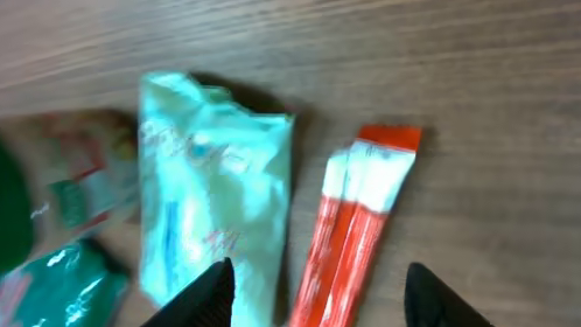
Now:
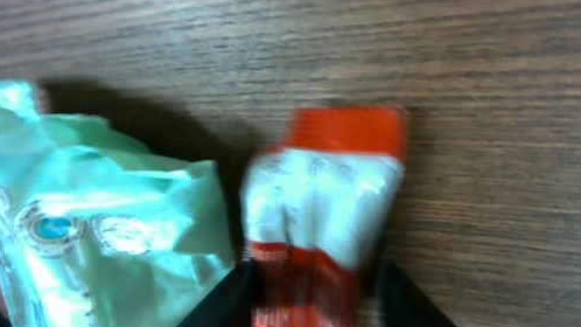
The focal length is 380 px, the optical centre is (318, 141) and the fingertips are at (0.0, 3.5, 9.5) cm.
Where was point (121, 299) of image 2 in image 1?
[224, 198]
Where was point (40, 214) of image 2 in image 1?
[192, 142]
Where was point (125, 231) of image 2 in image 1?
[235, 158]
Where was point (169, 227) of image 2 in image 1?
[264, 154]
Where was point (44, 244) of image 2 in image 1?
[193, 159]
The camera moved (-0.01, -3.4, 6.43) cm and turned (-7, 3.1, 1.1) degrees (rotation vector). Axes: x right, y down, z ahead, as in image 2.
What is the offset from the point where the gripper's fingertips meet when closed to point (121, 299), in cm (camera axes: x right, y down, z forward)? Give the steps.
Match in image 1: (224, 198)
Lens distortion: small
Corrected for the turn = (224, 198) rotated by (7, -3.1, -1.1) degrees = (204, 154)
Shift in y = 154 − 299 = -145 px
Pixels from centre = 154 − 141 = 13 px
Depth = (focal length × move down − pixels from centre × move ahead) ÷ shift = (380 × (-3.4) − 13 × 6.43) ÷ (-145) = (-1292 − 83.59) ÷ (-145) = -1375.59 ÷ (-145) = 9.5 cm
Right of the camera = (x − centre x) × depth ÷ focal length = (121 − 318) × 9.5 ÷ 380 = -4.9 cm
Down from the camera = (y − centre y) × depth ÷ focal length = (299 − 141) × 9.5 ÷ 380 = 4.0 cm
Offset = (right, down, depth) − fingertips = (-4.9, 4.0, 9.5) − (0.0, 3.5, 9.5) = (-4.9, 0.5, 0.0) cm
Between the fingers? maybe
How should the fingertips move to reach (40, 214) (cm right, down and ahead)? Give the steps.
Match in image 1: (192, 142)
Lens distortion: small
Corrected for the turn = (192, 142) rotated by (7, -3.1, -1.1) degrees = (167, 98)
Shift in x = 167 − 40 = 127 px
Pixels from centre = 167 − 318 = -151 px
Depth = (focal length × move right − pixels from centre × move ahead) ÷ shift = (380 × (-0.01) − (-151) × 6.43) ÷ 127 = (-3.8 − (-970.93)) ÷ 127 = 967.13 ÷ 127 = 7.6 cm
Right of the camera = (x − centre x) × depth ÷ focal length = (40 − 318) × 7.6 ÷ 380 = -5.6 cm
Down from the camera = (y − centre y) × depth ÷ focal length = (214 − 141) × 7.6 ÷ 380 = 1.5 cm
Offset = (right, down, depth) − fingertips = (-5.6, 1.5, 7.6) − (0.0, 3.5, 9.5) = (-5.6, -2.0, -1.9) cm
Between the fingers? no
